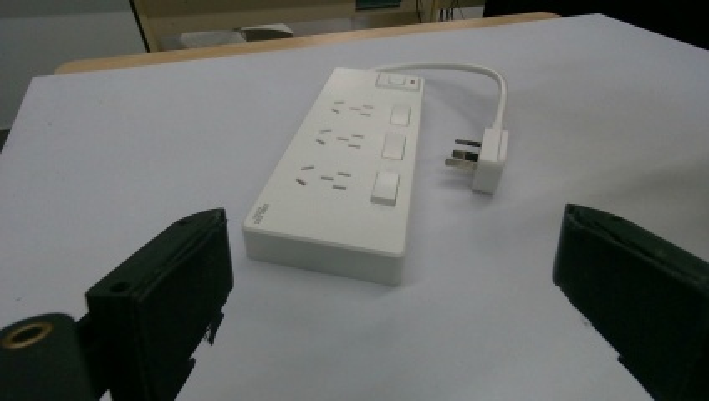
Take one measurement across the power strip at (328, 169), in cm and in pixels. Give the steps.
True size: about 8.4 cm
Edge pixels: (279, 162), (411, 181)
Size in pixels = sqrt((411 - 279)^2 + (181 - 162)^2) = 133 px
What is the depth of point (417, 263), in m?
0.207
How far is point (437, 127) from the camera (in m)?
0.316
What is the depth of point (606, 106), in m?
0.360
